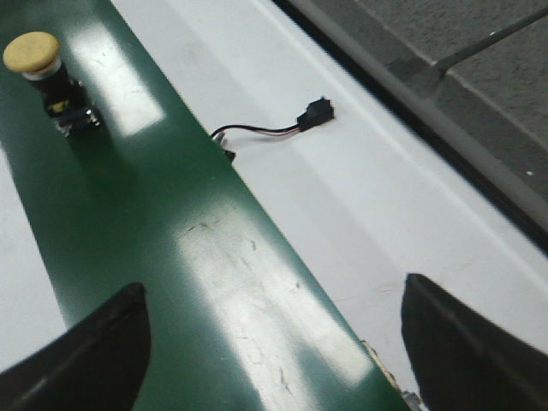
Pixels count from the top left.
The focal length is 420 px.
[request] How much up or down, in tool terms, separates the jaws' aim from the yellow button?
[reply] up 0.062 m
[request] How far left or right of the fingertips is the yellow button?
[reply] left 0.157 m
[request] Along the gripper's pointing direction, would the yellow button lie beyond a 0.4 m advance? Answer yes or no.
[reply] no
